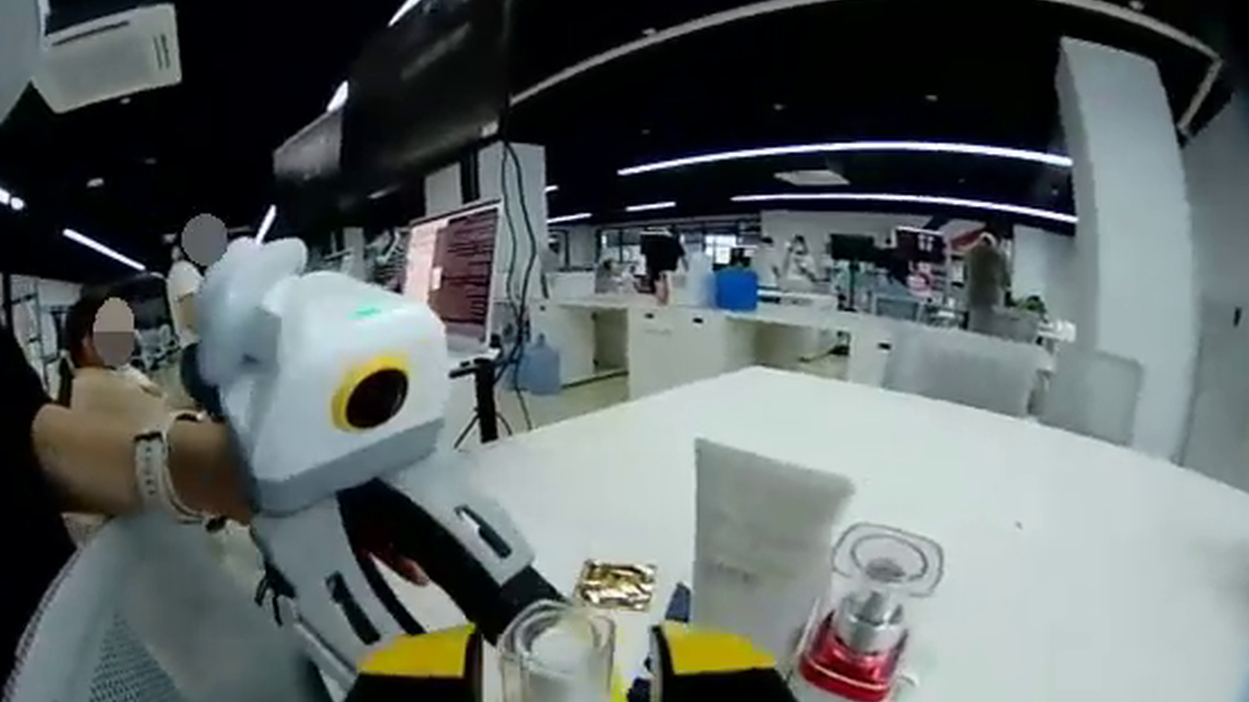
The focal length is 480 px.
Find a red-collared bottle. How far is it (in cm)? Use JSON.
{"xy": [864, 625], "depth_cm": 12.1}
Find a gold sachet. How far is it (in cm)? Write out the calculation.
Position in the image: (616, 582)
Opposite edges: (578, 583), (655, 588)
Span in the image = sqrt((655 - 578)^2 + (588 - 583)^2) = 77 px
Real span ≈ 6.4 cm
Depth = focal length * real span / span in the image = 480 * 6.4 / 77 = 39.9 cm
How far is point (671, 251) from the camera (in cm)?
416.9
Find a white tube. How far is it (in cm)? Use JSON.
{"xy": [764, 541], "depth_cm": 14.9}
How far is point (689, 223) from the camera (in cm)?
537.4
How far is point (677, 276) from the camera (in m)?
3.045
